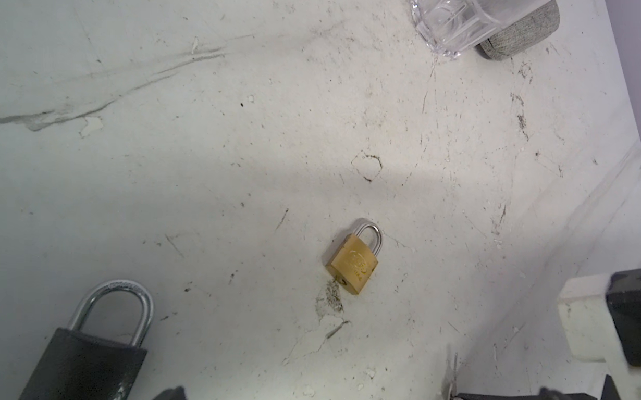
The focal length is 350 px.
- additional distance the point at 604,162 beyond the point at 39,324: 27.8 centimeters
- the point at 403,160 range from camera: 25.5 centimeters
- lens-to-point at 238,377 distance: 17.3 centimeters
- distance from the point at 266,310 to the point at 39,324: 8.8 centimeters
